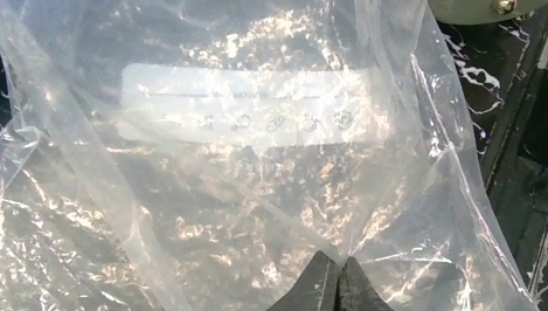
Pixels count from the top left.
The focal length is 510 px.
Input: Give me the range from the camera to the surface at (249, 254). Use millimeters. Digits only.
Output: 212
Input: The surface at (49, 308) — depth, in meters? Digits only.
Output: 0.211
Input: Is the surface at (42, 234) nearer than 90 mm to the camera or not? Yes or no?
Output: No
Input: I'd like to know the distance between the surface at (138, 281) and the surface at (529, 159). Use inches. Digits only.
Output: 15.3
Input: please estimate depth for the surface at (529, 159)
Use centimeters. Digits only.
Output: 45.6
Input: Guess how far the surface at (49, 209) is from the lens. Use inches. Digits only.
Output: 8.9
